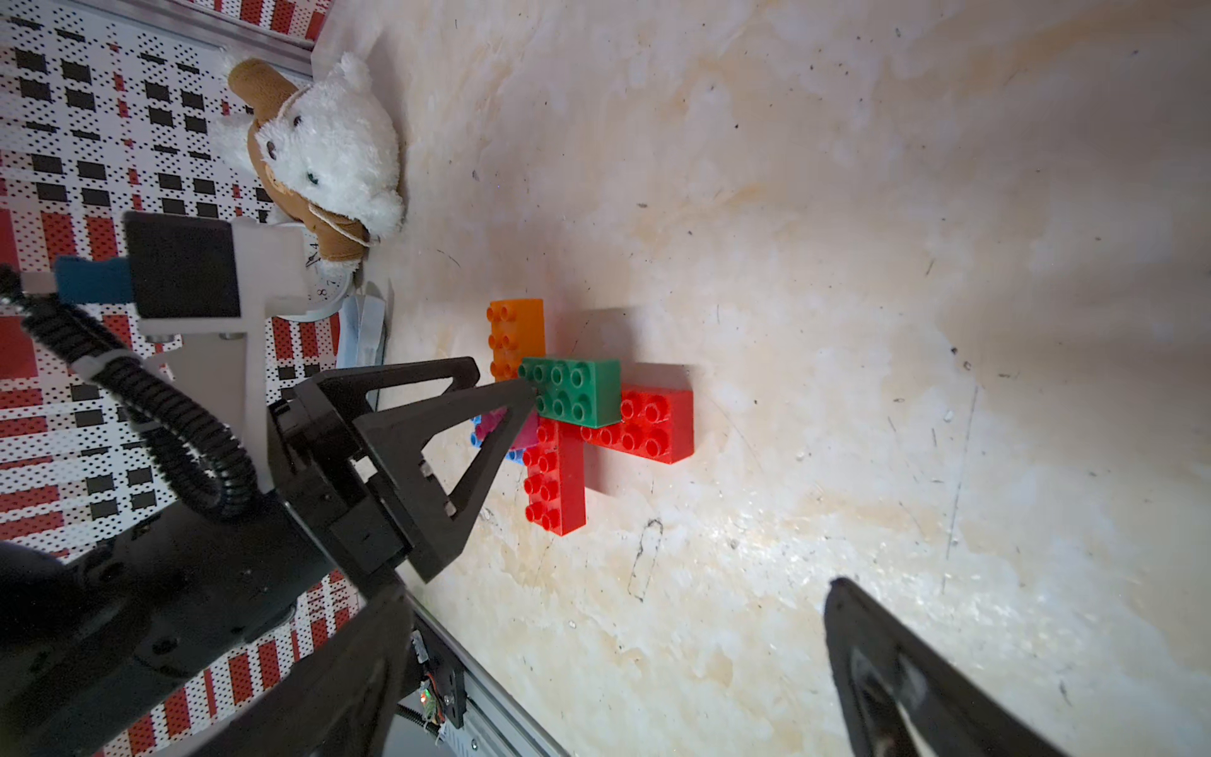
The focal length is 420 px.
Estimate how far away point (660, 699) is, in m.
0.253
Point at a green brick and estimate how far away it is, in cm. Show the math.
Pixel: (578, 385)
Opposite edges: (568, 422), (571, 360)
Apparent size = √((571 - 568)² + (422 - 360)²) = 62 px
Actual size ≈ 3.1 cm
Distance from the camera = focal length × actual size / apparent size = 420 × 3.1 / 62 = 21.0 cm
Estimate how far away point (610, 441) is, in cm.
22.6
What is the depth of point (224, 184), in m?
0.621
